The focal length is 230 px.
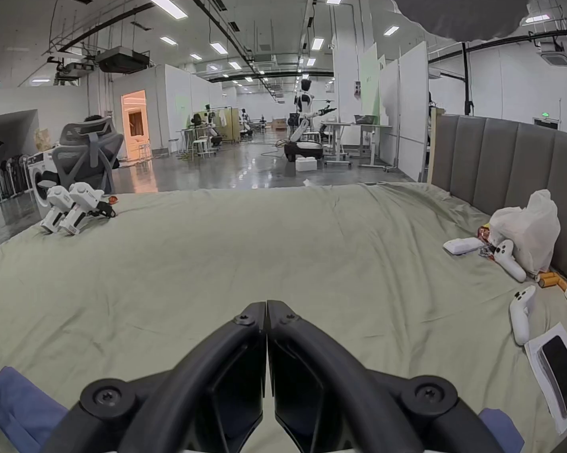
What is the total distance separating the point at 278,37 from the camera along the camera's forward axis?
5562 mm

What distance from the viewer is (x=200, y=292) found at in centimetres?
39.9

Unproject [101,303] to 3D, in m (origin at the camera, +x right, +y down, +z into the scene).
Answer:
(-0.352, 0.162, 0.333)

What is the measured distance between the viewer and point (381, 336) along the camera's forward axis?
0.988 ft

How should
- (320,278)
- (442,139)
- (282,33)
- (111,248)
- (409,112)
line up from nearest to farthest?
(320,278)
(111,248)
(442,139)
(409,112)
(282,33)

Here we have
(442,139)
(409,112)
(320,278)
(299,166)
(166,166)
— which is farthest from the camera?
(166,166)

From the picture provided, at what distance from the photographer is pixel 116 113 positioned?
17.436 ft

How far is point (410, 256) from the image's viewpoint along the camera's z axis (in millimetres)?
473

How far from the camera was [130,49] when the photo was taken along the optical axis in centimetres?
423.5

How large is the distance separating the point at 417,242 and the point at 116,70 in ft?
26.381

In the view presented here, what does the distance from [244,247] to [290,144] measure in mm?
3628

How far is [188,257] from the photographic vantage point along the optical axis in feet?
1.656

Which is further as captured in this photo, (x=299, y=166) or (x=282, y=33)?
(x=282, y=33)

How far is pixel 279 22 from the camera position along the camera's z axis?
5.045m

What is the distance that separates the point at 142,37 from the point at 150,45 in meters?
0.406

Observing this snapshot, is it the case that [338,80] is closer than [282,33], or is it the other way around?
[338,80]

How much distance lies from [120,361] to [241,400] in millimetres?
307

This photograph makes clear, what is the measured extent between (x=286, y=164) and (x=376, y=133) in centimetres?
176.2

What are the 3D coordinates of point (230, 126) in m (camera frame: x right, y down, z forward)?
(-1.590, -3.015, 6.269)

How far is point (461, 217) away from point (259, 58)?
771.4cm

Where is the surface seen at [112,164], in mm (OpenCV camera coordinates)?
(-1193, -412, 1232)

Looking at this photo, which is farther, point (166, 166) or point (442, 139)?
point (166, 166)

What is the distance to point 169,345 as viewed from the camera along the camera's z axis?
0.284 metres
